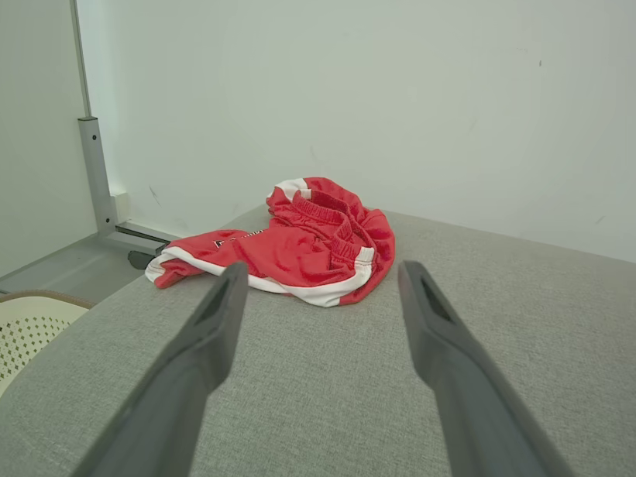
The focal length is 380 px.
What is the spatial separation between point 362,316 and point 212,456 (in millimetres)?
146

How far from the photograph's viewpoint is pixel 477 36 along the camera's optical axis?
61.4 centimetres

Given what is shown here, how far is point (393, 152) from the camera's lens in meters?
0.73

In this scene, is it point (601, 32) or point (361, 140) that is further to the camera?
point (361, 140)

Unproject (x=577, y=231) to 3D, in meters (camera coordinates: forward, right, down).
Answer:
(0.665, 0.455, -0.012)

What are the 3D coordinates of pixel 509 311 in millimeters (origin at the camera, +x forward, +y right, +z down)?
(318, 159, 61)

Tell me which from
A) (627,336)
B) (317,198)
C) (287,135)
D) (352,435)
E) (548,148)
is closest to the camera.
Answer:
(352,435)

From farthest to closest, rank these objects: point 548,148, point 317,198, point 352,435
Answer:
point 548,148 > point 317,198 > point 352,435

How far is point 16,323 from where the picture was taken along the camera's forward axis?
653 mm

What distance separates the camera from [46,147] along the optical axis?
0.82m

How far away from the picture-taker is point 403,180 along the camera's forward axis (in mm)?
746

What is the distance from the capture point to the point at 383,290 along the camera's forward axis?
1.110ft

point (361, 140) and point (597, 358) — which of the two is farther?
point (361, 140)

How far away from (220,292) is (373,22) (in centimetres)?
70.5

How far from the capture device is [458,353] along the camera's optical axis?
0.247 feet

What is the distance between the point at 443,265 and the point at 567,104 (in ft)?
1.39

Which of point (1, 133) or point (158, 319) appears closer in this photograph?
point (158, 319)

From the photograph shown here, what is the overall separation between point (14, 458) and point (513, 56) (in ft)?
2.52

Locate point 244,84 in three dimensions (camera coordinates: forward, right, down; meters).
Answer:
(0.797, -0.154, -0.325)

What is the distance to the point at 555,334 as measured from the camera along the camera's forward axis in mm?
295

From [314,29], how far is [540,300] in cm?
61.3

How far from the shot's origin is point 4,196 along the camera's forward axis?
76.5 cm

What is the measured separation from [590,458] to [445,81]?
0.60 m
